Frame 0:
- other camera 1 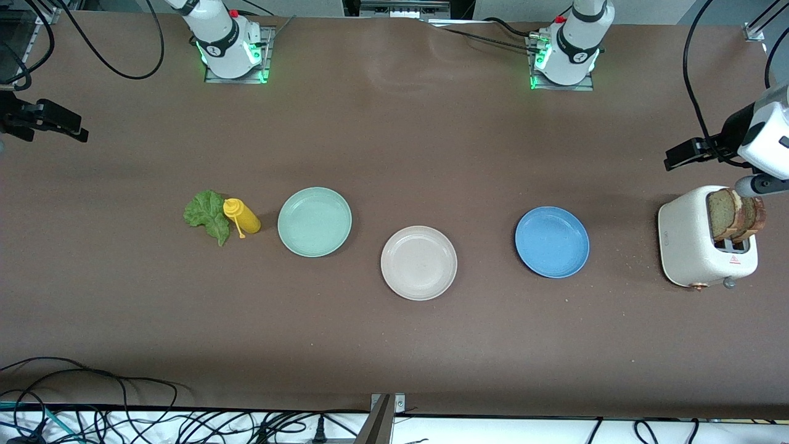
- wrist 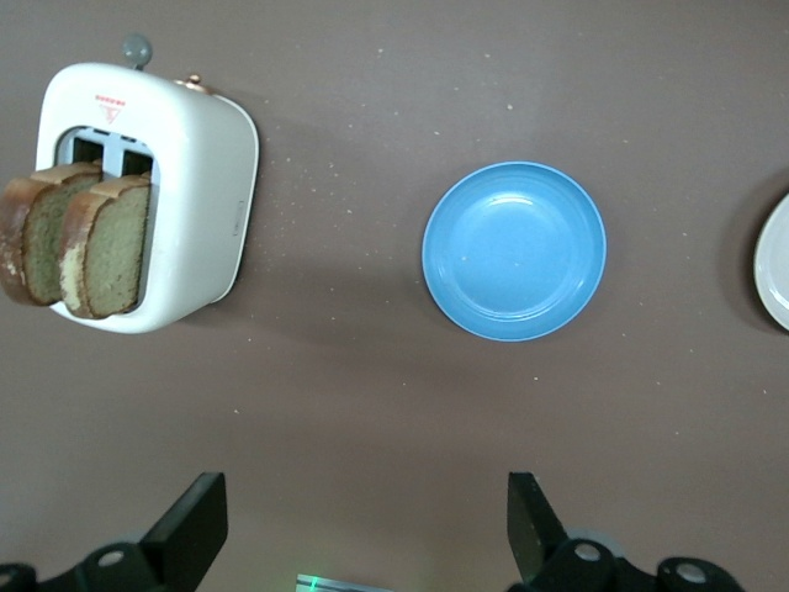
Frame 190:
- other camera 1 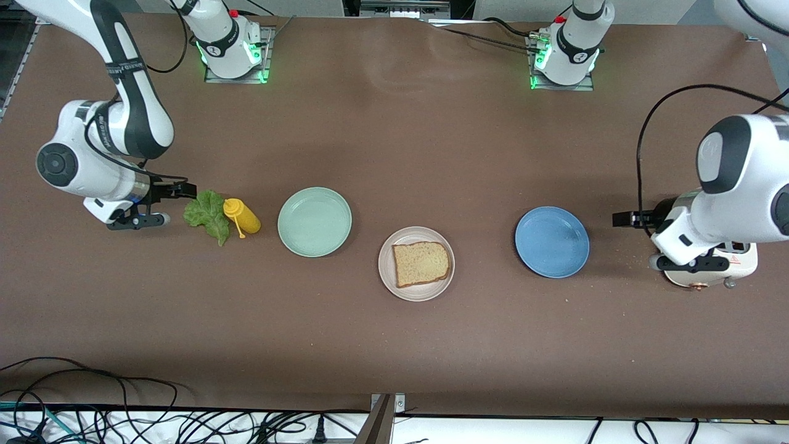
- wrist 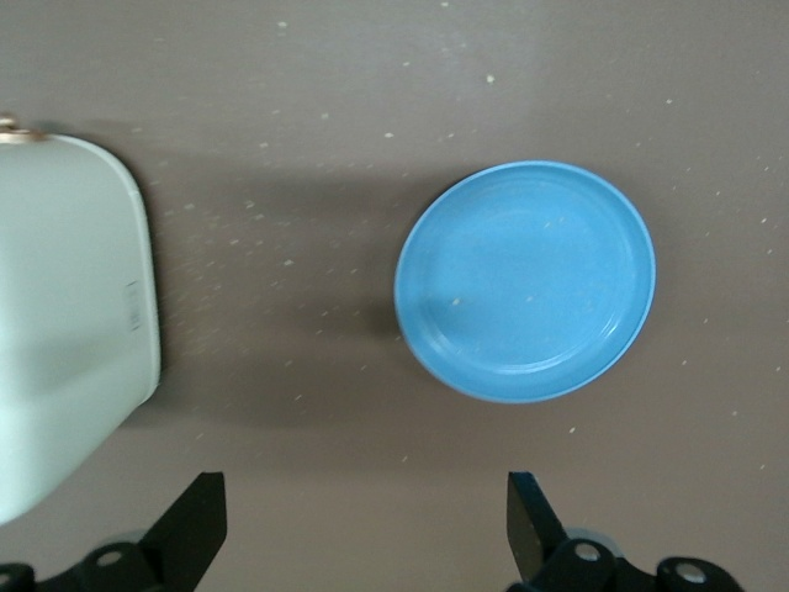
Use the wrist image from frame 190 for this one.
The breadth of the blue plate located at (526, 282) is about 19.8 cm.
